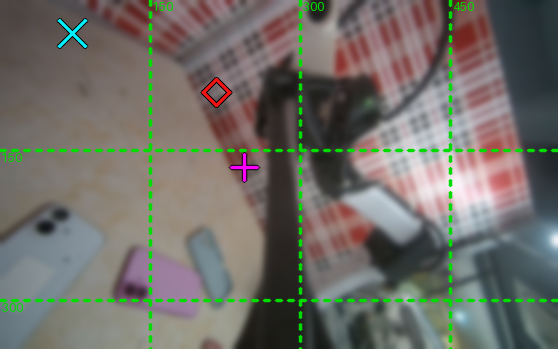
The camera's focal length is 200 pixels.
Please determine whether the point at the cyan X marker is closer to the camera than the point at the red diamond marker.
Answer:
yes
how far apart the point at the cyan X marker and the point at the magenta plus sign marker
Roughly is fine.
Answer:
53 cm
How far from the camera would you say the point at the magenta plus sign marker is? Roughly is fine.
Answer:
78 cm
